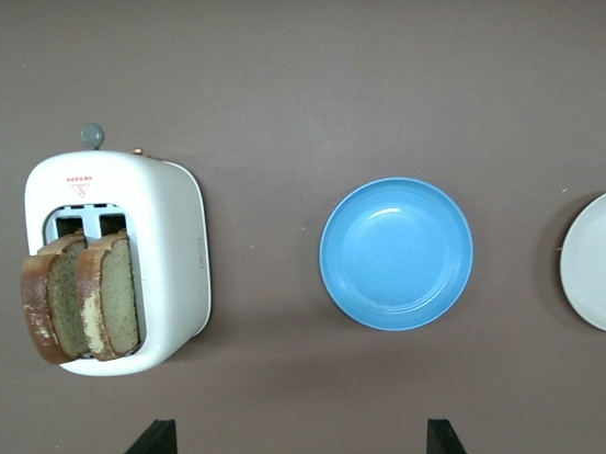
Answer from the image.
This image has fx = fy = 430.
Query: how much do i slide the jaws over and up or down so they're lined up on the blue plate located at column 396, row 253
a. right by 0.098m, then up by 0.045m
b. right by 0.098m, then down by 0.045m
c. left by 0.098m, then down by 0.045m
d. left by 0.098m, then up by 0.045m
Result: a. right by 0.098m, then up by 0.045m
Query: To point the jaws dead-on at the white toaster, how much should they move horizontally and vertically in the gripper's own frame?
a. left by 0.151m, then up by 0.053m
b. left by 0.151m, then down by 0.053m
c. right by 0.151m, then up by 0.053m
d. right by 0.151m, then down by 0.053m
Result: a. left by 0.151m, then up by 0.053m
Query: What is the remaining forward travel for the fingers to reach the blue plate?
a. 0.409m
b. 0.238m
Result: a. 0.409m
Query: fingertips to the white toaster, forward component along the approach axis only?
a. 0.128m
b. 0.188m
c. 0.276m
d. 0.406m
Result: c. 0.276m
